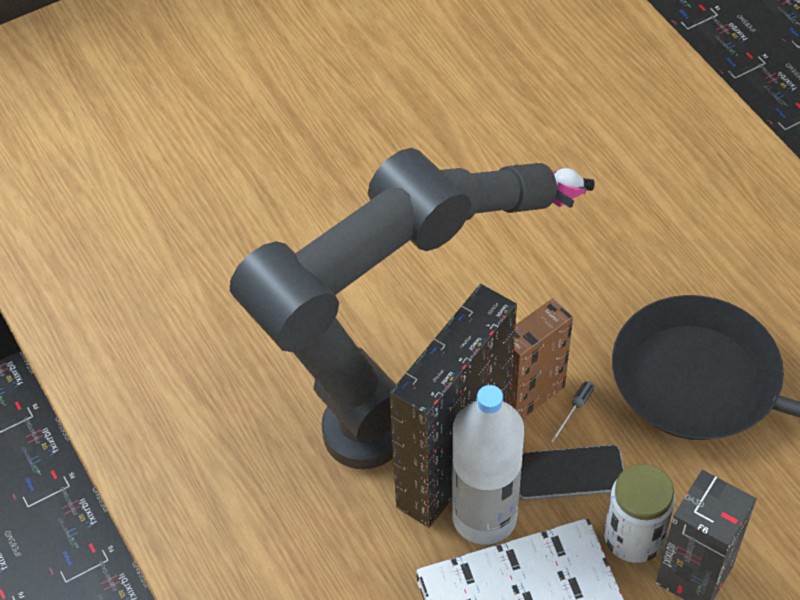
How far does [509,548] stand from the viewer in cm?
207.6

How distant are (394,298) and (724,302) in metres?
0.48

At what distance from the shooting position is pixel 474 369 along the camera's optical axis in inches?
77.08

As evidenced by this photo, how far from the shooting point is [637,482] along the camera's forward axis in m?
2.02

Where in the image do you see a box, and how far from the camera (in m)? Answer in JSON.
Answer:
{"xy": [540, 356], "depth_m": 2.124}

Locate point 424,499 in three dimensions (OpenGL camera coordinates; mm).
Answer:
(32, -262, -2073)

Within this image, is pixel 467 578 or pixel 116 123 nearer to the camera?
pixel 467 578

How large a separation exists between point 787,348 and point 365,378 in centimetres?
65.3

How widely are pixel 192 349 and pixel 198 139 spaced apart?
0.40 meters

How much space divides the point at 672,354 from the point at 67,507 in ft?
4.65

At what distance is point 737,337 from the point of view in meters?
2.29

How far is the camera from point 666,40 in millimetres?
2639

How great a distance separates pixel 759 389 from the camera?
224.2 centimetres

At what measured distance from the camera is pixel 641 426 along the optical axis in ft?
7.28

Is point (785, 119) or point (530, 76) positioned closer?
point (530, 76)

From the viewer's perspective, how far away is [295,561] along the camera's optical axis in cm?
211.2

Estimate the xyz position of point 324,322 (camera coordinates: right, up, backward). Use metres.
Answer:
(-0.088, -0.026, -1.840)

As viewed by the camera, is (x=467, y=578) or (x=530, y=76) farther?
(x=530, y=76)

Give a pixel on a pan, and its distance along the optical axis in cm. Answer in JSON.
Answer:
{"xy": [699, 368], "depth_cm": 226.5}
